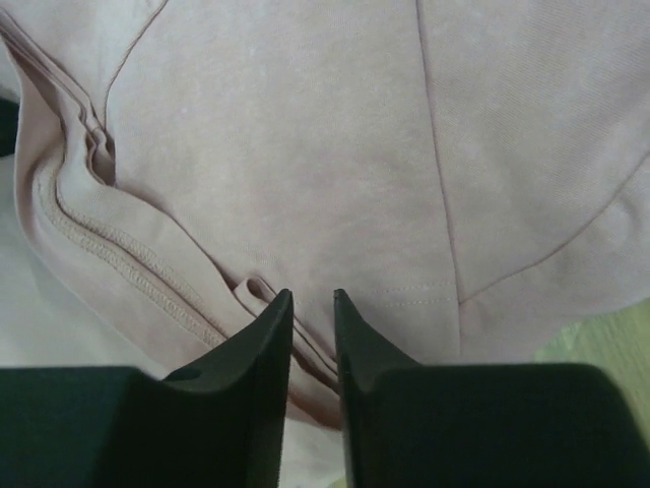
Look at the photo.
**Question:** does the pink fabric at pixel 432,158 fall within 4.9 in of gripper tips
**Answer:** Yes.

